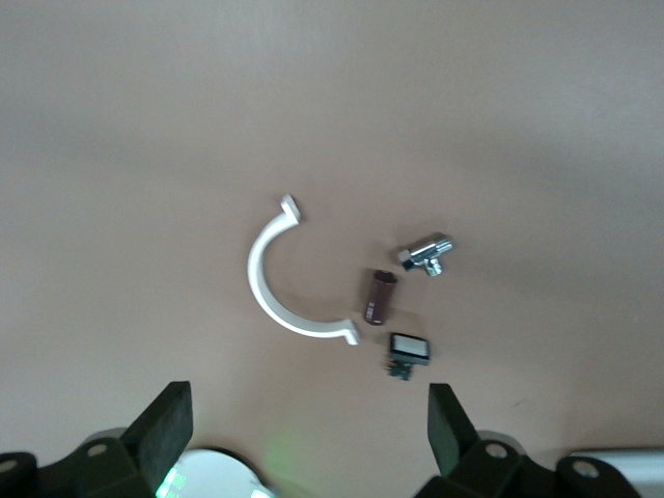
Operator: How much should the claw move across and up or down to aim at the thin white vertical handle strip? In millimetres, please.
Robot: left 45 mm and up 74 mm
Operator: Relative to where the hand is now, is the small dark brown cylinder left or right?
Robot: right
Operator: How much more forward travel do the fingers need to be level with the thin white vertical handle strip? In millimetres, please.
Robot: about 298 mm
